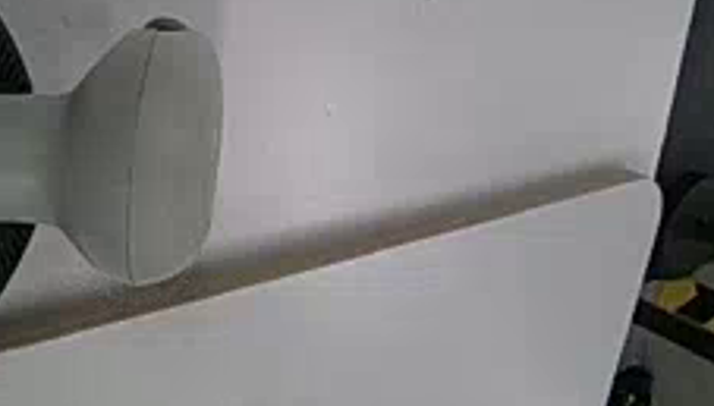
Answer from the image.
* **estimated depth of the surface at x=558, y=203:** 0.39 m.
* **the surface at x=322, y=237 depth (from camera):** 0.32 m.
* **the surface at x=265, y=319 distance from the surface at x=558, y=203:** 0.18 m.
* **the surface at x=344, y=58 depth (from camera):** 0.29 m.
* **distance from camera to the surface at x=338, y=11:** 0.28 m.
* **depth to the surface at x=265, y=281:** 0.28 m.
